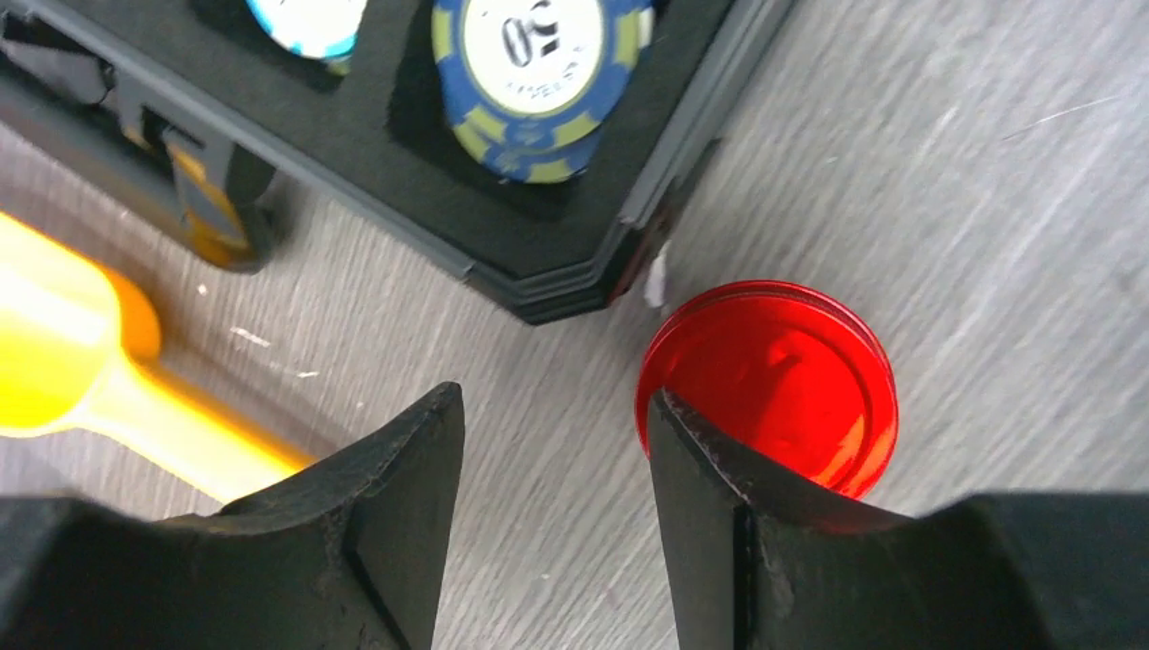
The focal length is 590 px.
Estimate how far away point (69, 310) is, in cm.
20.3
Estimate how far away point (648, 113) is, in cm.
9.9
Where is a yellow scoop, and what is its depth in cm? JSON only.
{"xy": [221, 459], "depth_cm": 18.0}
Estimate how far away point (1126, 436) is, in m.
0.131
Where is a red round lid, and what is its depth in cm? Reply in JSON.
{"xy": [763, 352], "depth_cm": 13.2}
